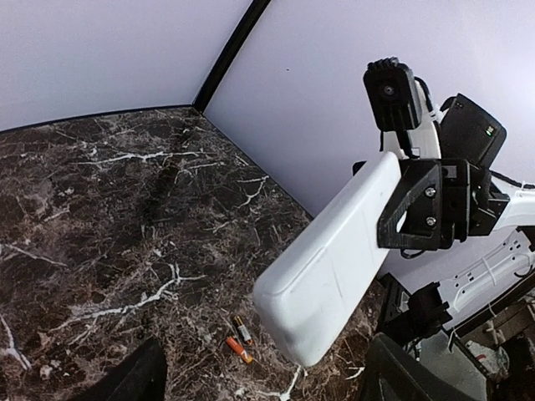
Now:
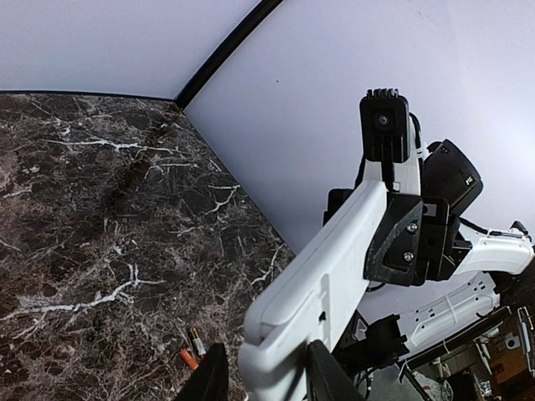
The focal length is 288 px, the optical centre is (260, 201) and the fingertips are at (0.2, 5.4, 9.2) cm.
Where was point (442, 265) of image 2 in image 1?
[472, 224]
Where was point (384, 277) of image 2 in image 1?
[401, 244]
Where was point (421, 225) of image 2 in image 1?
[442, 188]
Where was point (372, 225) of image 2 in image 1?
[381, 196]
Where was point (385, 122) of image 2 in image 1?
[391, 92]
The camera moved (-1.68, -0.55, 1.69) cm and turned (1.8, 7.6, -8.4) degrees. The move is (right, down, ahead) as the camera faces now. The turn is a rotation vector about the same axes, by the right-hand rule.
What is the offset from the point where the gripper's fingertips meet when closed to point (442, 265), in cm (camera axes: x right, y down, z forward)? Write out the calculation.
Same point in image 1: (472, 224)
Lens distortion: too large to triangulate
Depth by eye ≈ 27.1 cm
Right of the camera ≈ 20.3 cm
Down from the camera ≈ 7.1 cm
Offset = (right, down, depth) - fingertips = (20.3, 7.1, 27.1) - (0.2, 5.4, 9.2) = (20.1, 1.7, 17.9) cm
Between the fingers? no
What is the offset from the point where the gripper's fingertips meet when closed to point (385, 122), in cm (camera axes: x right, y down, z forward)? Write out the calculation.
Same point in image 1: (391, 92)
Lens distortion: too large to triangulate
Depth by eye ≈ 18.7 cm
Right of the camera ≈ 9.0 cm
Down from the camera ≈ -5.7 cm
Offset = (right, down, depth) - fingertips = (9.0, -5.7, 18.7) - (0.2, 5.4, 9.2) = (8.8, -11.1, 9.5) cm
Between the fingers? no
